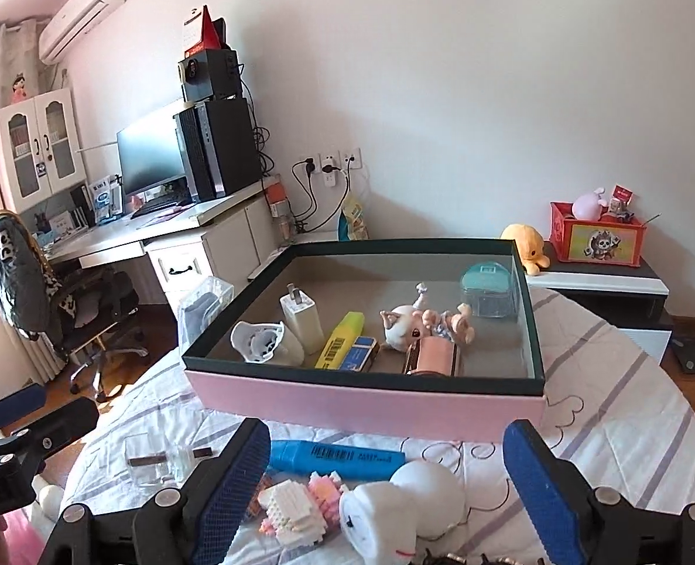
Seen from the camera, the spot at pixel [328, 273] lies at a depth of 46.2 cm.
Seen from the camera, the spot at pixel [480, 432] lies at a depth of 21.2 cm.
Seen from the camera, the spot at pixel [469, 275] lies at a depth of 34.9 cm.
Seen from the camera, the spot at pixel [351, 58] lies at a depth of 118.0 cm.
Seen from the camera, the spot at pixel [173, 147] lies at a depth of 138.8 cm.
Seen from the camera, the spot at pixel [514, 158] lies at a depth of 116.6 cm.
